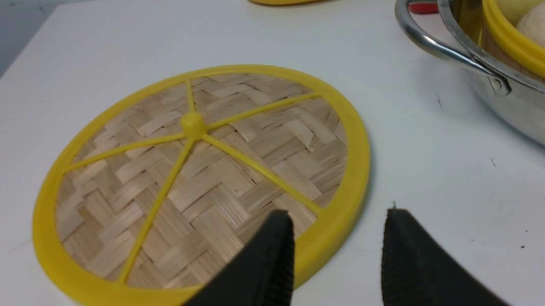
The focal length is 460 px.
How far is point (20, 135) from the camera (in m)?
0.36
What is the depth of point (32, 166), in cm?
33.6
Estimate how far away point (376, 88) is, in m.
0.37
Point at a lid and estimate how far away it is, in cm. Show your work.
Location: (232, 143)
Edge pixels: (34, 209), (369, 160)
Span in the image = sqrt((369 - 34)**2 + (209 - 160)**2) = 339 px
Real span ~ 20.7 cm
Distance = focal length * real span / span in the image = 460 * 20.7 / 339 = 28.1 cm
